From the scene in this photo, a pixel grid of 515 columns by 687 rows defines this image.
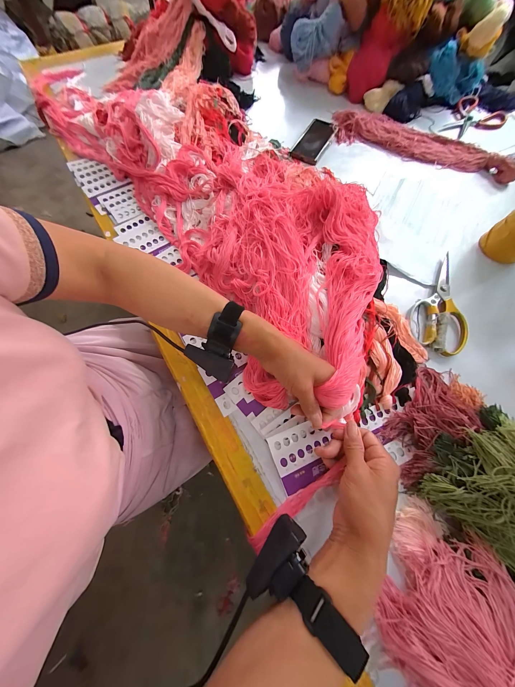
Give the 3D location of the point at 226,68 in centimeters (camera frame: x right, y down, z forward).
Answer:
(-9.0, -80.6, 64.1)

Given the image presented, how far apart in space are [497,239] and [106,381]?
2.433 feet

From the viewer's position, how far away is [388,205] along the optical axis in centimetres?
47.8

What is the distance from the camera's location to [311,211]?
38.3 cm

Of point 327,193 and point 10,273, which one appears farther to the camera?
point 327,193

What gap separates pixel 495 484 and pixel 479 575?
99mm

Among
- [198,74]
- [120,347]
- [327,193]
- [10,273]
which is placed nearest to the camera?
[10,273]

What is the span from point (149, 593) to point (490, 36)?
1.888 m

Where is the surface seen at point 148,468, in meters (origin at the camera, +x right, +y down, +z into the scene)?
(-0.172, 0.197, 0.344)

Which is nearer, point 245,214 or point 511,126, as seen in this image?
point 245,214

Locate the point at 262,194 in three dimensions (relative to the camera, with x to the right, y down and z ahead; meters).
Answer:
(0.009, -0.253, 0.370)

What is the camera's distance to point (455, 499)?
268 millimetres

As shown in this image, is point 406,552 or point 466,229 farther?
point 466,229

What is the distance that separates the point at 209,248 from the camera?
0.373 m

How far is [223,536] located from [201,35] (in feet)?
5.332

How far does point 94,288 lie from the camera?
0.239 metres

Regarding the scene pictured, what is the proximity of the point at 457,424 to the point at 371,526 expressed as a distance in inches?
7.48

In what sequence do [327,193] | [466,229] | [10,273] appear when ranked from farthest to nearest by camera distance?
1. [466,229]
2. [327,193]
3. [10,273]

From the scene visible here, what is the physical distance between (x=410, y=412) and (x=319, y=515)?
0.194 metres

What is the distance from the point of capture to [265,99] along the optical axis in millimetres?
627

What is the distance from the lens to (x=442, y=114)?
0.631 m

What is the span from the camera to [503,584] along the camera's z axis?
22.4 cm

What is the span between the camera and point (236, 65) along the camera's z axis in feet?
2.136
